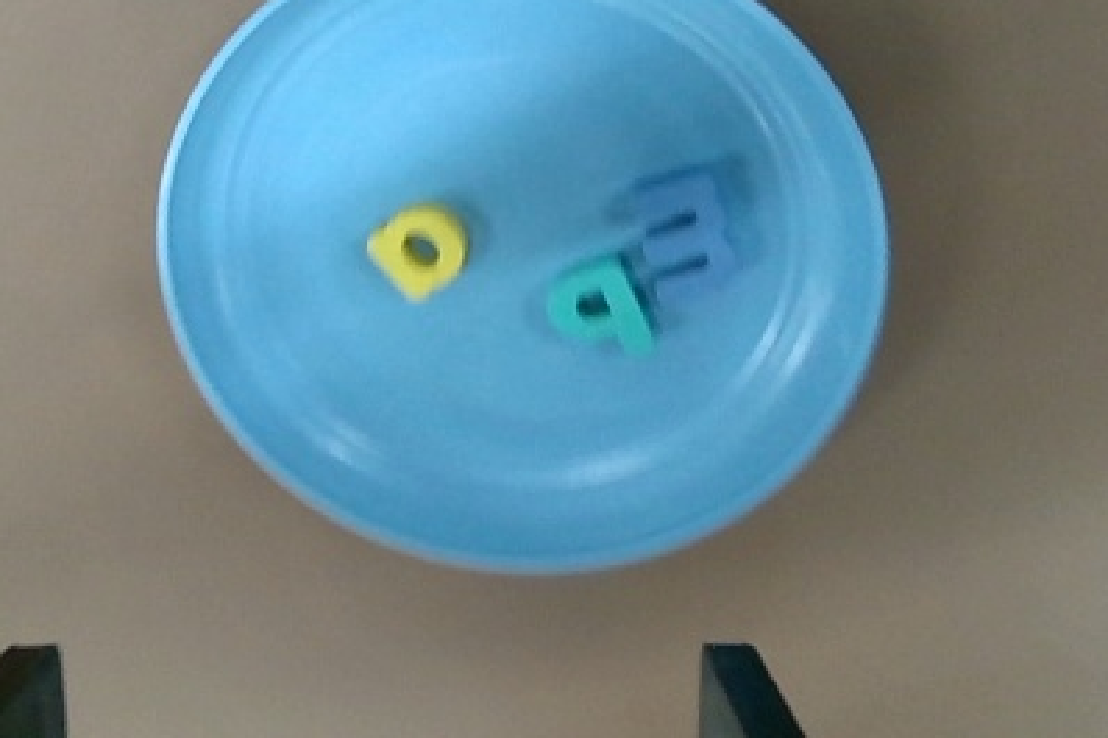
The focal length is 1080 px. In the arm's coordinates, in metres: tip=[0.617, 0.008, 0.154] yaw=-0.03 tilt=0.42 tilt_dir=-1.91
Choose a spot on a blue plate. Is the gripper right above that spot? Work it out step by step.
Blue plate: pixel (505, 73)
Going straight down, the gripper lands at: (490, 218)
Gap right in the picture ≈ 0.004 m
Gap up in the picture ≈ 0.042 m
Picture right, in the arm's axes = (cos(yaw), sin(yaw)) = (cos(-0.03), sin(-0.03)) = (1.000, -0.030)
Picture up, in the arm's axes = (-sin(yaw), cos(yaw)) = (0.030, 1.000)
Move = gap right × picture right + gap up × picture up = 0.004 × (1.000, -0.030) + 0.042 × (0.030, 1.000) = (0.005, 0.042) m
New position = tip + move = (0.617, 0.008) + (0.005, 0.042) = (0.622, 0.050) m
Distance to move = √(0.005² + 0.042²) = 0.042 m
Lined up (within 0.02 m)? 0.042 ≥ 0.02, so no
